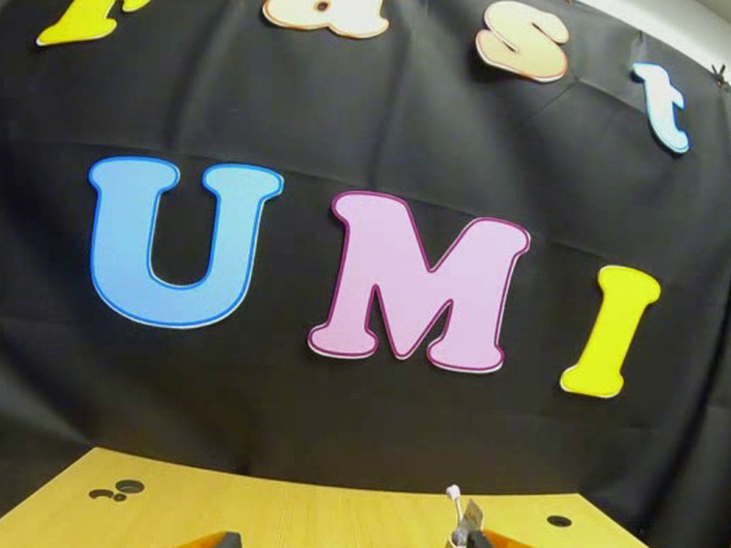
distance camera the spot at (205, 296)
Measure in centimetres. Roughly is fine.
71 cm.
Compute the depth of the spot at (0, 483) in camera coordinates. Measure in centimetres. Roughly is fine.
54 cm.
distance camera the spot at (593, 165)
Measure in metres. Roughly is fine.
0.79 m.
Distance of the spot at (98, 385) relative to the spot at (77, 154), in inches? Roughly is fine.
19 in.
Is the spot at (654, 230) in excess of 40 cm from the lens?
Yes.
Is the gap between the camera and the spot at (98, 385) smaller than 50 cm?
No.
